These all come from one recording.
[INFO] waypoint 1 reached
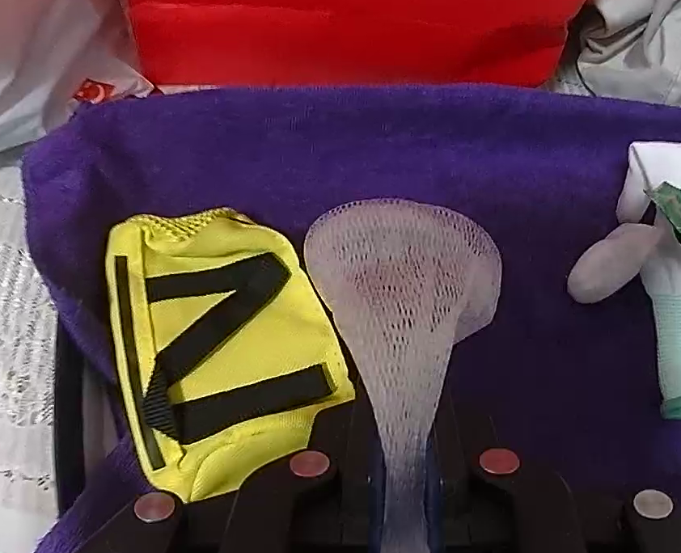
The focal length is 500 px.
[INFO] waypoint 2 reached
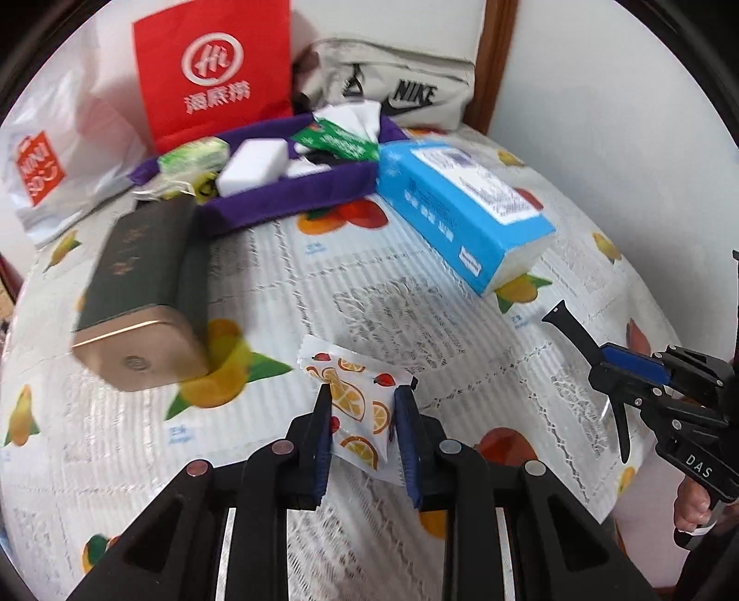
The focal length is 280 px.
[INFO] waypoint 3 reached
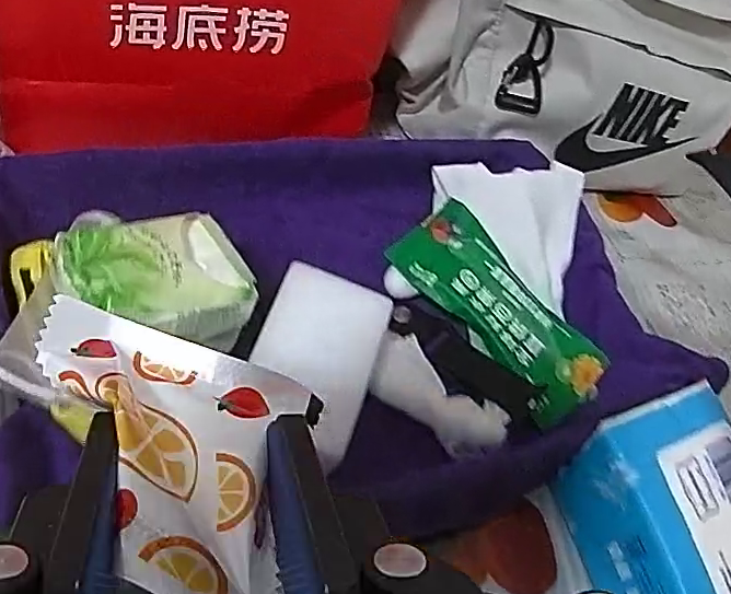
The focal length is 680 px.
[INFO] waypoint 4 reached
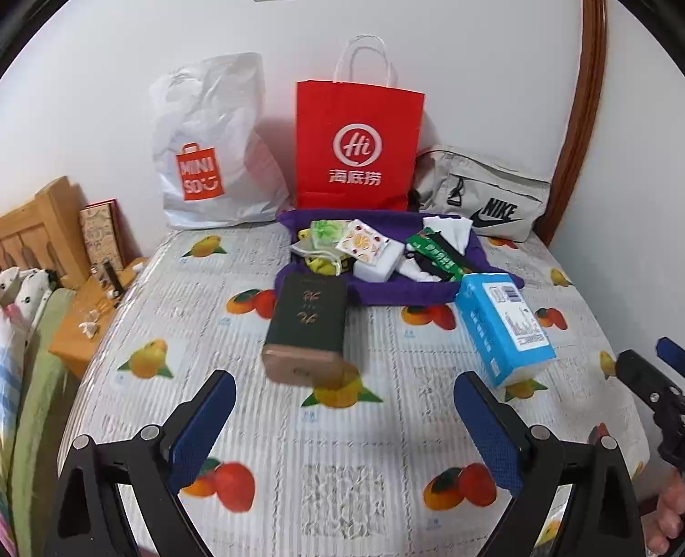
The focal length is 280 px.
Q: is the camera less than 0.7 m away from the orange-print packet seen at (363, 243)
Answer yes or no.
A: Yes
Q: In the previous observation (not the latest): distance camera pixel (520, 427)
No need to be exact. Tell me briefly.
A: It's 0.32 m away.
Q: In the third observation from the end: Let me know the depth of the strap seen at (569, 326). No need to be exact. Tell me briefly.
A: Depth: 0.15 m.
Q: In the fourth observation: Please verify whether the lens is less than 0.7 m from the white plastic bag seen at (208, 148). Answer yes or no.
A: Yes
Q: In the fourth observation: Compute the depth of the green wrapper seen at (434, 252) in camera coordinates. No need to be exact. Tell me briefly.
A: Around 0.46 m.
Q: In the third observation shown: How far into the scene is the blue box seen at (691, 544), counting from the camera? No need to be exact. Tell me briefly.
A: About 0.25 m.
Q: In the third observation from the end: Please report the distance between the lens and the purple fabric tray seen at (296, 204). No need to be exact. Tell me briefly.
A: 0.23 m.
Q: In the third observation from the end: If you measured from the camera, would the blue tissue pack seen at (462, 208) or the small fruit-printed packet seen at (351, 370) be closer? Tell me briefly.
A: That would be the small fruit-printed packet.
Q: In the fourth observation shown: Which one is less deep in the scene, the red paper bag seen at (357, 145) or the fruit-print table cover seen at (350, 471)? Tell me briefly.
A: The fruit-print table cover is nearer.
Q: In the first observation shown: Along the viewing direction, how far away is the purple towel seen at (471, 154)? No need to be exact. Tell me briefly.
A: It's 0.23 m away.
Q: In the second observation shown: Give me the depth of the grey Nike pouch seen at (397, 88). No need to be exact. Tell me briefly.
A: 0.35 m.
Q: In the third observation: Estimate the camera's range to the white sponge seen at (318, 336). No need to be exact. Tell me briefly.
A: 0.28 m.
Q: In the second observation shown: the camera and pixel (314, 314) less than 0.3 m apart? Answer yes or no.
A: Yes
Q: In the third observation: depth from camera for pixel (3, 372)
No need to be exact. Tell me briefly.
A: Roughly 0.22 m.
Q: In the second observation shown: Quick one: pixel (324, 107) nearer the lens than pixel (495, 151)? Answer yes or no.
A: Yes
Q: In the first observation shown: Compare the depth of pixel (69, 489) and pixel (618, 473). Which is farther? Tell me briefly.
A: Pixel (618, 473) is deeper.
